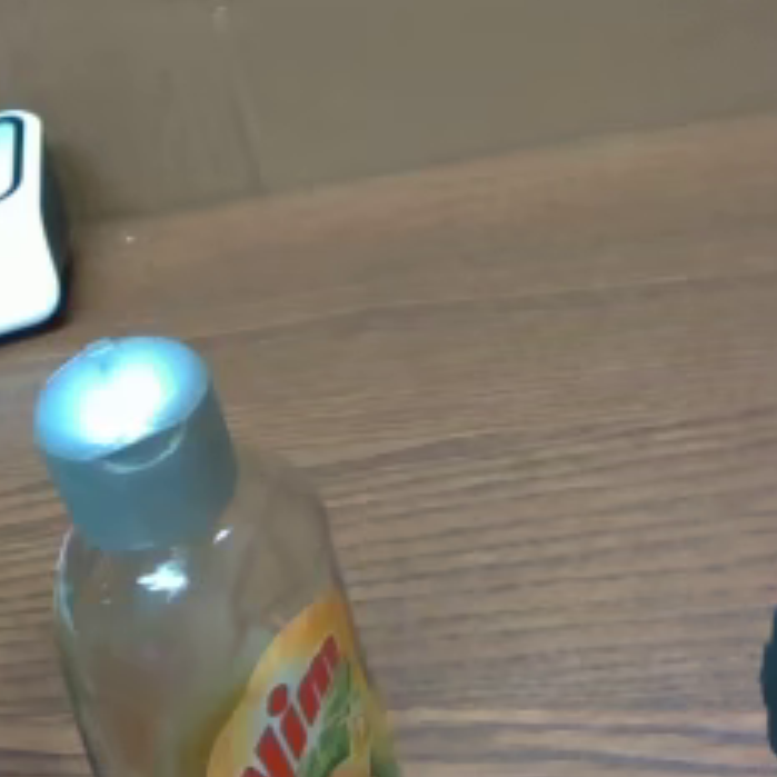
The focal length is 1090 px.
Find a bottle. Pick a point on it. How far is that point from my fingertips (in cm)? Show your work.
Where the fingertips would meet: pixel (248, 635), depth ~ 9.5 cm
Bottle: pixel (211, 658), depth ~ 18.6 cm
Ahead = object depth - fingertip depth = 18.6 - 9.5 = 9.1 cm
Right of the fingertips ~ -0.7 cm
Down from the fingertips ~ 3.7 cm
Straight-line distance = sqrt(ahead**2 + right**2 + down**2) = sqrt(9.1**2 + (-0.7)**2 + 3.7**2) = 9.8 cm
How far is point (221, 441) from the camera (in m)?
0.184
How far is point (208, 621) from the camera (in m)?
0.185
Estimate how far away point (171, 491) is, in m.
0.178
